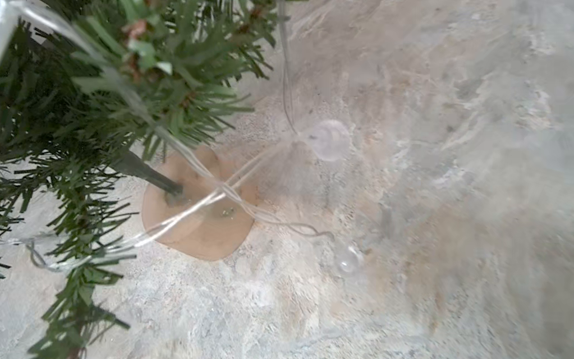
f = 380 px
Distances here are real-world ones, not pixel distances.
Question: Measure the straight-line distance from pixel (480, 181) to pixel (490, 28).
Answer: About 11.3 centimetres.

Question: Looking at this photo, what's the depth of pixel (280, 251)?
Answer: About 28.1 centimetres.

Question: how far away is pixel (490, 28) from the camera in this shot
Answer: About 26.6 centimetres.

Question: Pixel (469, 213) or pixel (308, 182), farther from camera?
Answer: Pixel (308, 182).

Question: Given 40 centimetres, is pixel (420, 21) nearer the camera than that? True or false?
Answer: True.

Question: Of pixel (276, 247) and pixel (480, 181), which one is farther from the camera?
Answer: Pixel (276, 247).

